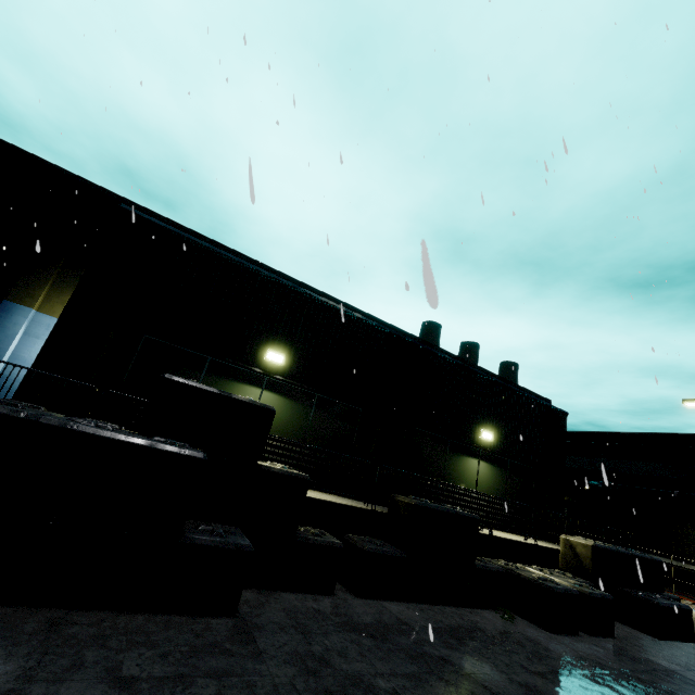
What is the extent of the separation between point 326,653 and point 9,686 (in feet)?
9.84

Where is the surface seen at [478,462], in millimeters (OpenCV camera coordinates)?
(4572, 4003, 12141)

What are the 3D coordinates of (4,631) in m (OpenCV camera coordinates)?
(-3.13, 2.59, 3.17)

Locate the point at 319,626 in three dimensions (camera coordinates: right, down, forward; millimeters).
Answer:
(-386, 3883, 4844)

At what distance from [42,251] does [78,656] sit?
15693mm

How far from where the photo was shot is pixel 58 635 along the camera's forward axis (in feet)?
10.8

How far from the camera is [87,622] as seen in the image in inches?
142

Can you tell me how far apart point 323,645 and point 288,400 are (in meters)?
5.65

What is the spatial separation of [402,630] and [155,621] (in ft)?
11.8

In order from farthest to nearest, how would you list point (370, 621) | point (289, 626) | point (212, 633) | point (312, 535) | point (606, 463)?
1. point (606, 463)
2. point (312, 535)
3. point (370, 621)
4. point (289, 626)
5. point (212, 633)

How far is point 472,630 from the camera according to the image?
20.2 ft

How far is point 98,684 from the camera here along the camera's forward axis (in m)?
2.83

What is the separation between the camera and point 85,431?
13.6 feet

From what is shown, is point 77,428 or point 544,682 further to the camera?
point 544,682

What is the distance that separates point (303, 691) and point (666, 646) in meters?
10.2

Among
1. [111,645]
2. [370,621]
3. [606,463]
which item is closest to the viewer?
[111,645]

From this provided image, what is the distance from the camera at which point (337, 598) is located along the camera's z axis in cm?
602

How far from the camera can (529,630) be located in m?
6.95

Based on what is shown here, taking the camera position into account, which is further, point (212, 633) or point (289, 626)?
point (289, 626)

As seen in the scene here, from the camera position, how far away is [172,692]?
2951mm

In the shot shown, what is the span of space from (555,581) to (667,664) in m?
2.27

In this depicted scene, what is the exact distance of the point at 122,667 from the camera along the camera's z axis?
3094mm

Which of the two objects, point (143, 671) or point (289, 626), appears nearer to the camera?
point (143, 671)
